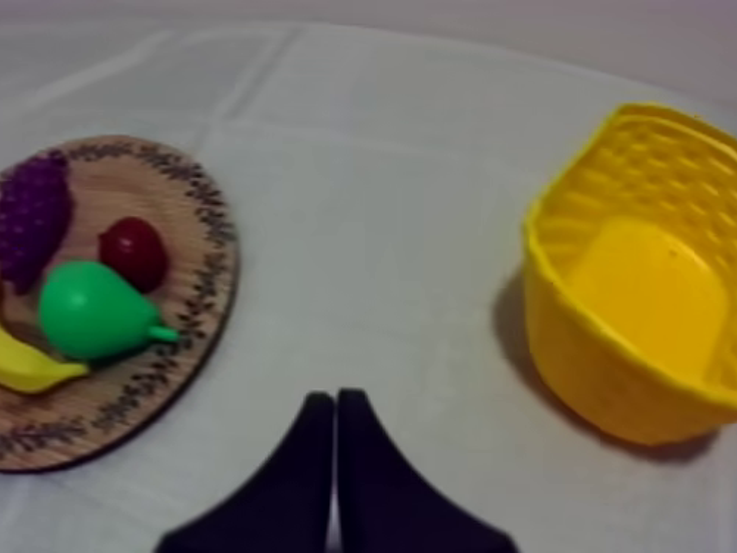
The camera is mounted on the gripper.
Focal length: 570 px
Out of the point at (705, 261) and the point at (530, 455), closest to the camera is the point at (530, 455).
Checking the point at (683, 186) against the point at (134, 131), the one with less depth is the point at (683, 186).
The actual distance between the point at (596, 91) and the point at (134, 131) is close to 469 millimetres.
